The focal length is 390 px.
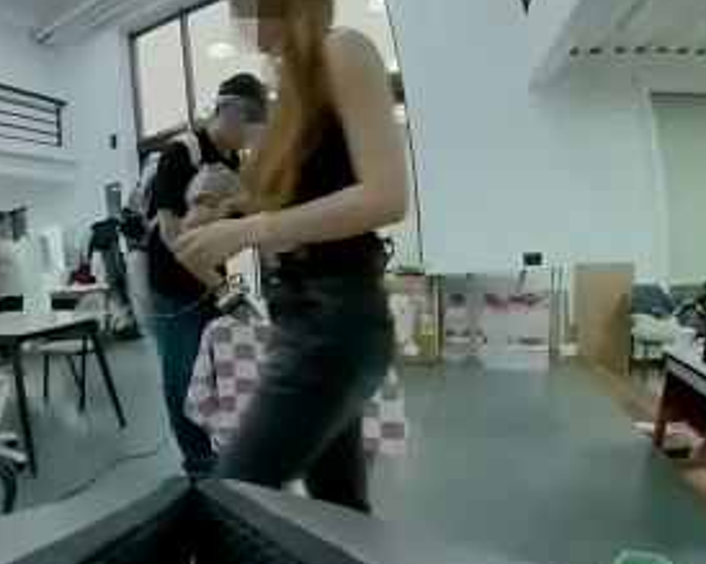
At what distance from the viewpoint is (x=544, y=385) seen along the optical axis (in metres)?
2.805

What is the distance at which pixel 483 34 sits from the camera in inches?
140.84

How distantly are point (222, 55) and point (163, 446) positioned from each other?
14.533 ft

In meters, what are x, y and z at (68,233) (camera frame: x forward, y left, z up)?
(4.242, 3.743, 0.702)

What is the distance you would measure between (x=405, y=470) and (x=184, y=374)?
110.1 cm

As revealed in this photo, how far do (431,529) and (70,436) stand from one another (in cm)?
191.1

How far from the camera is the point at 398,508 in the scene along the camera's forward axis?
1.487 meters

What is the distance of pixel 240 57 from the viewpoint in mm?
4166

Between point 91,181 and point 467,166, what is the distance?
4474 millimetres

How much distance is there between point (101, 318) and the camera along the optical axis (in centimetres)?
231.6

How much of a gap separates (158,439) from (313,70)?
6.673ft

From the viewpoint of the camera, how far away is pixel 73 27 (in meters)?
3.758

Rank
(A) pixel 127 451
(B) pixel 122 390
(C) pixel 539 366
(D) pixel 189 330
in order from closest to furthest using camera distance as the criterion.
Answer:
(D) pixel 189 330 < (A) pixel 127 451 < (B) pixel 122 390 < (C) pixel 539 366

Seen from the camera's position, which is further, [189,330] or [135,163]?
[135,163]

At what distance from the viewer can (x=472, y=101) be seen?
12.129 ft

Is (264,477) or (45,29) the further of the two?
(45,29)

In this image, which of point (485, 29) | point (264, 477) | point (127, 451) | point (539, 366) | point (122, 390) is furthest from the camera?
point (485, 29)

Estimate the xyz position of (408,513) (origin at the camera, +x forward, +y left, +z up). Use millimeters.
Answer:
(1455, -263, -881)

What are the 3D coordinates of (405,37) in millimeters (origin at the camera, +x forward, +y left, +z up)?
(3738, -667, 2412)

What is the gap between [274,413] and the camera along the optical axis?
620mm

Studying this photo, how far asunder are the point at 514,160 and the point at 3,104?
5711 mm

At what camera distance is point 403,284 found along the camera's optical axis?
361.0 cm
